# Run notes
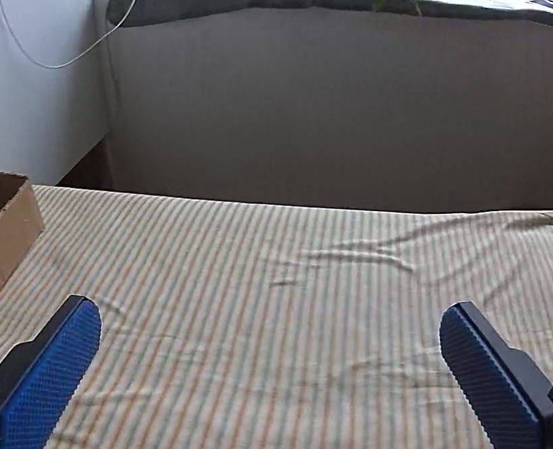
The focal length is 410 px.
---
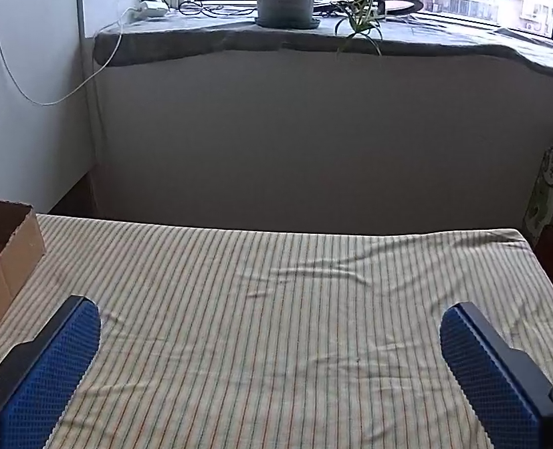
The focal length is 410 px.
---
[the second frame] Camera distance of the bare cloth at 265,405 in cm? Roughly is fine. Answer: 31 cm
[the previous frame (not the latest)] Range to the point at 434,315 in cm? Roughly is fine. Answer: 32 cm
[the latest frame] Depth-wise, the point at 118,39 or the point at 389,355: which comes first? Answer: The point at 389,355
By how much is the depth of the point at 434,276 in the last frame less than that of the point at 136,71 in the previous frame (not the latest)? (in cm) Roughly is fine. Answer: 35 cm
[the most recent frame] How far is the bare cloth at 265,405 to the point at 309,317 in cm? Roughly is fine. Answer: 11 cm
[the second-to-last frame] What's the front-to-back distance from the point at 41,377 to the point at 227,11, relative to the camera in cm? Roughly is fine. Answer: 61 cm
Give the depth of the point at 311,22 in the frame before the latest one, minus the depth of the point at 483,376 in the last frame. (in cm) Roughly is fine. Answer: 60 cm
